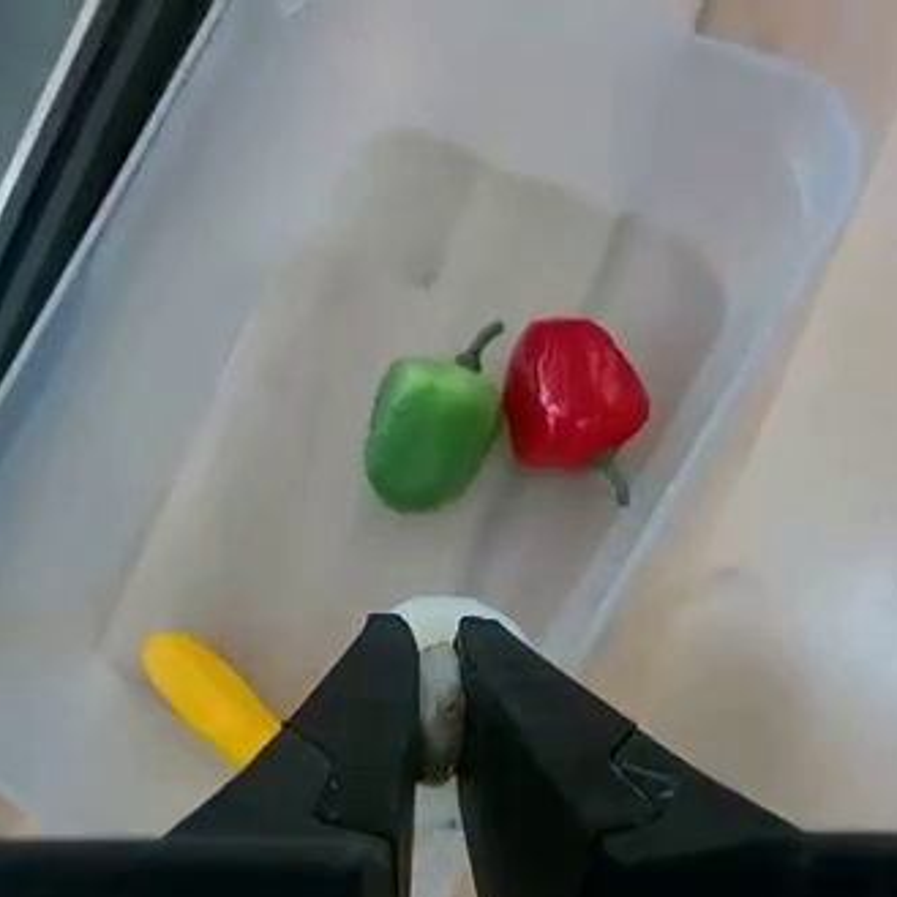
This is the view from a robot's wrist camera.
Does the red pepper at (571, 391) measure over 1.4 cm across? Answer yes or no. yes
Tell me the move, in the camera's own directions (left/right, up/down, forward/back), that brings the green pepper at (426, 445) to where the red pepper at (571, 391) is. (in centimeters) right 3.1, up 1.1, back 0.6
